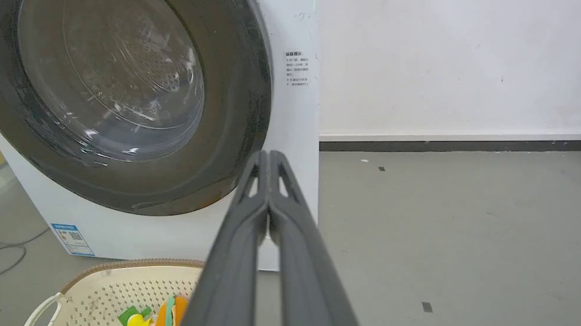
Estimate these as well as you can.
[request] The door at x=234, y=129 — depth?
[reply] 389 millimeters
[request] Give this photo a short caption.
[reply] Gripper facing a front-loading washing machine
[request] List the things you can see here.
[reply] Washing machine, basket, colorful items, gripper, wall, floor, cable
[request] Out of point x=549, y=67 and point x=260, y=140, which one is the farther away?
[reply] point x=549, y=67
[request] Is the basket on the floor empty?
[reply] No, it has colorful items in it.
